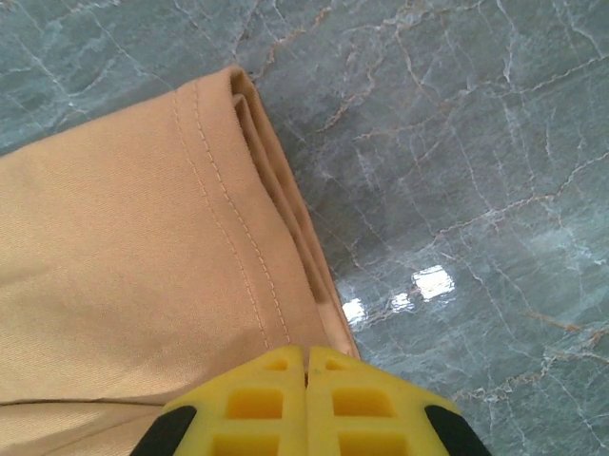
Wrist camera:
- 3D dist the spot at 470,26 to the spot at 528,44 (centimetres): 1.9
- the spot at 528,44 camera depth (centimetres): 11.1
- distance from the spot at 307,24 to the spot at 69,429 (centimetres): 15.9
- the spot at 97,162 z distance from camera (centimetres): 10.8
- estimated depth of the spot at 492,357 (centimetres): 13.6
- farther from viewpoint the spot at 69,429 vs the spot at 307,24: spot at 69,429
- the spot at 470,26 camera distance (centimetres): 10.9
